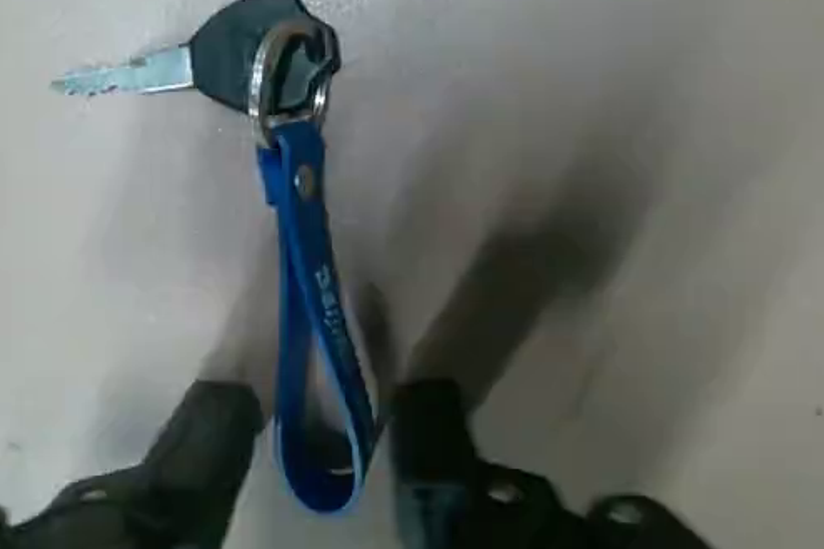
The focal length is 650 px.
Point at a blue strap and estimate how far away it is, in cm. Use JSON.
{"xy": [327, 486], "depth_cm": 17.0}
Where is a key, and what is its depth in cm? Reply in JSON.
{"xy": [212, 64], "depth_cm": 14.6}
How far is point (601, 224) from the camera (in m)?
0.161
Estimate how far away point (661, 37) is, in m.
0.153
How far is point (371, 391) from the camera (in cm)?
16.8
